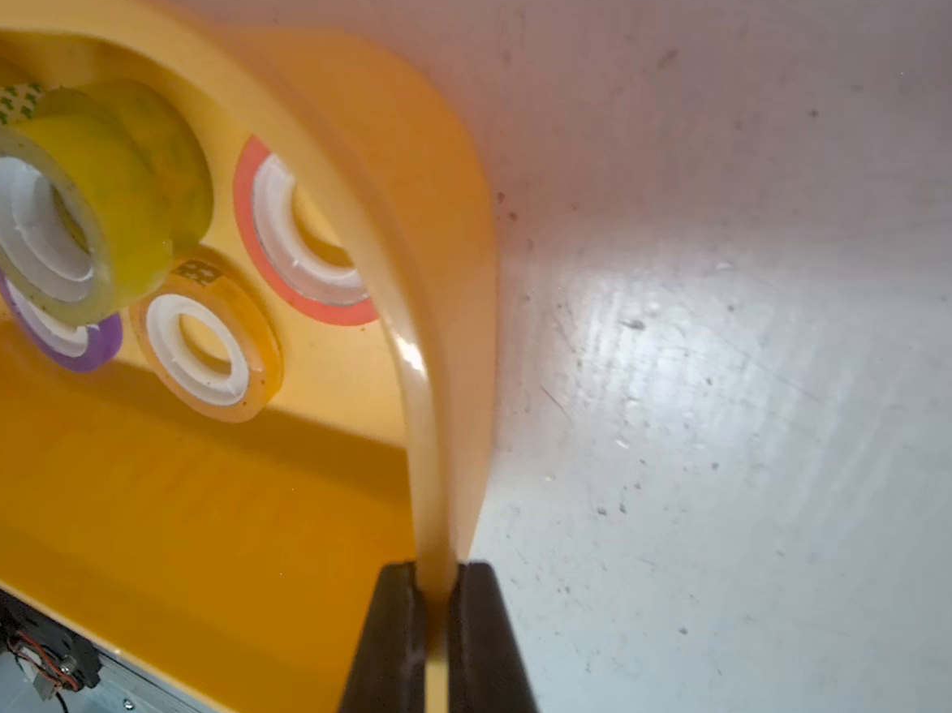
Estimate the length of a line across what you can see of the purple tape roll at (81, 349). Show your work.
Actual size ≈ 5.0 cm
Edge pixels: (5, 305), (118, 352)
Size in pixels = √((118 - 5)² + (352 - 305)²) = 122 px
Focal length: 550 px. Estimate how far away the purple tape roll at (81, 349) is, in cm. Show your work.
Depth = focal length · actual size / size in pixels = 550 · 5.0 / 122 = 22.5 cm
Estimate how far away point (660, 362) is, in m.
0.128
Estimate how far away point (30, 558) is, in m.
0.180
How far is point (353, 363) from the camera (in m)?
0.171
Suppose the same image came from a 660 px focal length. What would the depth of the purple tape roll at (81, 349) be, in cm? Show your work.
Depth = focal length · actual size / size in pixels = 660 · 5.0 / 122 = 27.0 cm
